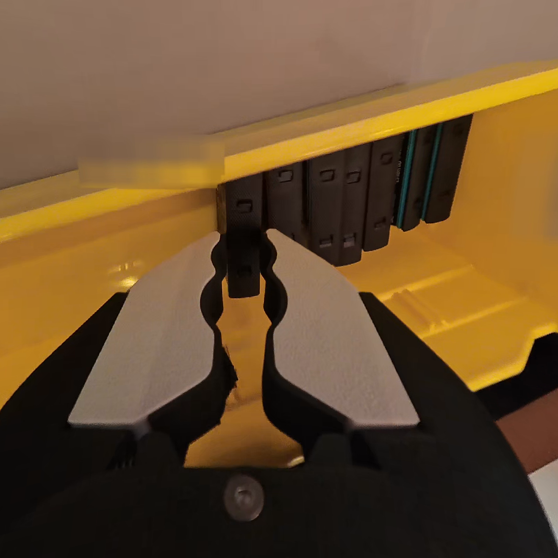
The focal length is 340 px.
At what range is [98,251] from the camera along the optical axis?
159 millimetres

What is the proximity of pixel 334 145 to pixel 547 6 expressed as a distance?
20.2 centimetres

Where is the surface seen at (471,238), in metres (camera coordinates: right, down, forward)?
(0.092, -0.021, 0.176)

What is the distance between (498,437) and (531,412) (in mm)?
228

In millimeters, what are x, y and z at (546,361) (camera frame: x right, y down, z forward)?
(196, 60, 283)

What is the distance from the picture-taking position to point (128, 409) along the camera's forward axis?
0.064 metres

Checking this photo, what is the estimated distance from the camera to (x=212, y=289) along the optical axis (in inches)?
3.84

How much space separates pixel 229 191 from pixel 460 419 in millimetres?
97

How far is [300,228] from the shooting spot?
146 mm

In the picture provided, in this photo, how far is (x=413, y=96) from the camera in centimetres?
11.2

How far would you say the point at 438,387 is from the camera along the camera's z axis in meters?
0.075

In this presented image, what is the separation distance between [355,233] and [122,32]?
0.126m

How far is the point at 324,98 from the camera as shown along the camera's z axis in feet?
0.539

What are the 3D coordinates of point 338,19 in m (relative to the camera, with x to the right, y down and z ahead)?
(0.026, -0.117, 0.149)

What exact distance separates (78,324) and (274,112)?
0.488ft

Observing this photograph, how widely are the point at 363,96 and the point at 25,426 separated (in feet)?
0.598

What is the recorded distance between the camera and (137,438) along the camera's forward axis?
0.061 metres

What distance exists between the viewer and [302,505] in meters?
0.051
